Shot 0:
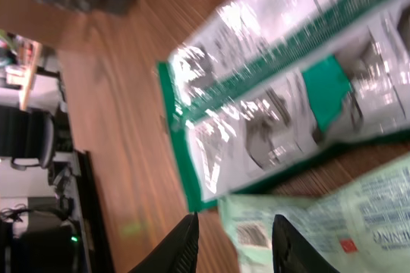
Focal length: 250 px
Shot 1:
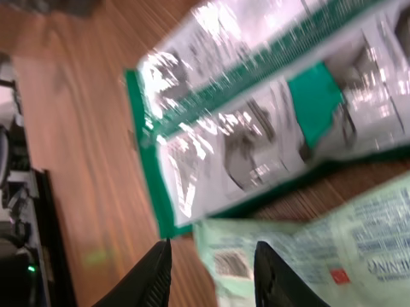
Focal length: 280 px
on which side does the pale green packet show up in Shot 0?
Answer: right
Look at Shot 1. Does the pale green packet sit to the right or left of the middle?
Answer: right
